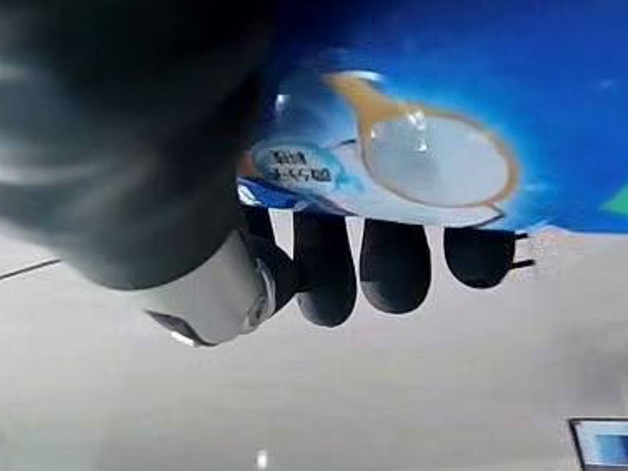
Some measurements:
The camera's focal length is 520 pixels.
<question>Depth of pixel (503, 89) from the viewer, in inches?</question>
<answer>3.9</answer>
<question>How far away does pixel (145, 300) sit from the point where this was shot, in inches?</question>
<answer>4.0</answer>
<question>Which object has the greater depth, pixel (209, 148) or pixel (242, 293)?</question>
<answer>pixel (242, 293)</answer>
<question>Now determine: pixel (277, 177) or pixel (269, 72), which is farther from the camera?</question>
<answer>pixel (277, 177)</answer>
